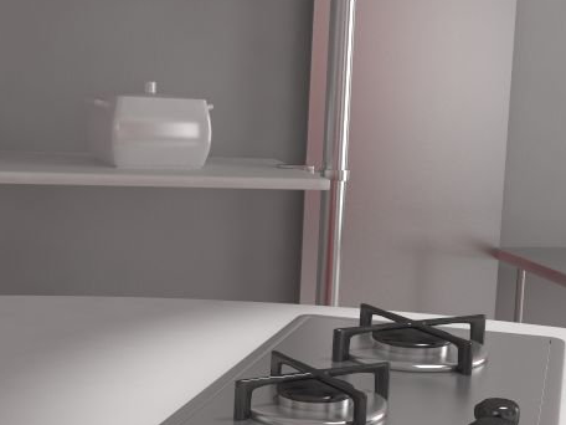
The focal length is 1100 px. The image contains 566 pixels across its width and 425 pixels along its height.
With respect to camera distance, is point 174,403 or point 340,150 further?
point 340,150

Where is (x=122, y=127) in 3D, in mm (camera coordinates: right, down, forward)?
(-354, -189, 2495)

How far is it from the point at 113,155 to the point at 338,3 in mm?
667

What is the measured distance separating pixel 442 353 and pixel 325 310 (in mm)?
262

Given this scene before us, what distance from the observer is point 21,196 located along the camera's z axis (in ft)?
9.53

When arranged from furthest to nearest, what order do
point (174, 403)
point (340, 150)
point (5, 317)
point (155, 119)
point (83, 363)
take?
point (340, 150) → point (155, 119) → point (5, 317) → point (83, 363) → point (174, 403)

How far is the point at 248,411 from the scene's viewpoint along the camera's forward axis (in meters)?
0.87

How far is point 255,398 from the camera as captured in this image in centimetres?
90

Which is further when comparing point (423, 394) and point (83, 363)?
point (83, 363)

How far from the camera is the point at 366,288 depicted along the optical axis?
310 cm

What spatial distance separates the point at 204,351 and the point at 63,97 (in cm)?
191

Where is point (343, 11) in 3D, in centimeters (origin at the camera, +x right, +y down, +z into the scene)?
(15, -49, 270)

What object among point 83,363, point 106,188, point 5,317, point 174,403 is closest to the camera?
point 174,403

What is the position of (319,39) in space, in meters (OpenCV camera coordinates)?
(0.10, -0.47, 2.97)

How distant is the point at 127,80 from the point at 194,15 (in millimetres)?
246

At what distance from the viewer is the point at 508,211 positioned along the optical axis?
3255 mm

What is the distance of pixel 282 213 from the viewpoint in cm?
308

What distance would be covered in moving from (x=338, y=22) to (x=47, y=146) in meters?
0.82

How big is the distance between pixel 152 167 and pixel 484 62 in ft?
3.53

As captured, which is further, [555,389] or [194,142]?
[194,142]

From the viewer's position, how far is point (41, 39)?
286 centimetres

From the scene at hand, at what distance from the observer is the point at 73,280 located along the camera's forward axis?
2966mm

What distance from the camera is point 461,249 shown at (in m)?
3.16
